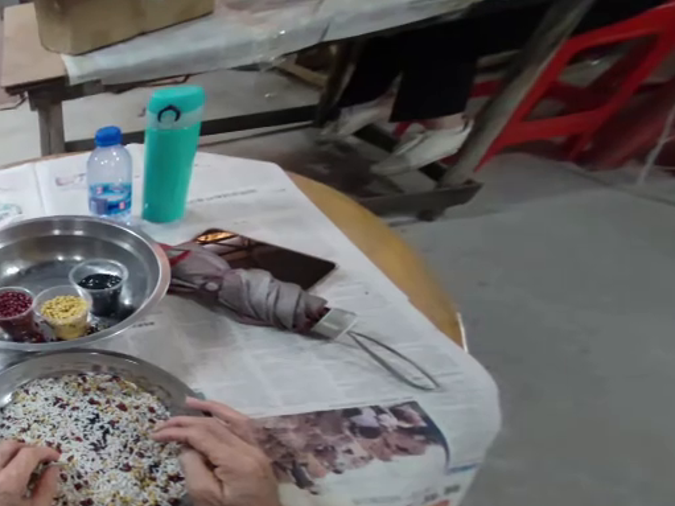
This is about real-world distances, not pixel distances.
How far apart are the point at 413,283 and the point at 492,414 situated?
0.19 metres

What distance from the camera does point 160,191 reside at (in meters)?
0.63

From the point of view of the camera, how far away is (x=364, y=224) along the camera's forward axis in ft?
2.42

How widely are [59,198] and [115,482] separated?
58.5cm

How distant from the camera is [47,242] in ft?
1.63

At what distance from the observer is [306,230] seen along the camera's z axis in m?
0.70

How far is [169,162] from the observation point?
59.3 cm

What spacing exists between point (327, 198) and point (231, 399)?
1.394ft

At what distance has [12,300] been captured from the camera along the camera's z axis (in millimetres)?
402

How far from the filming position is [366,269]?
0.66 metres

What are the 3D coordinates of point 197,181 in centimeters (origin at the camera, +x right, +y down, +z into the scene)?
(-17.3, -16.4, 77.2)

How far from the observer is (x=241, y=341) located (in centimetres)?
52.3

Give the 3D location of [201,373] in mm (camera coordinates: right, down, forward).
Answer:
(-96, 157, 475)

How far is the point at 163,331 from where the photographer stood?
1.647ft

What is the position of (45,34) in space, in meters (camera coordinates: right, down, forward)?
(-0.542, -0.685, 0.966)
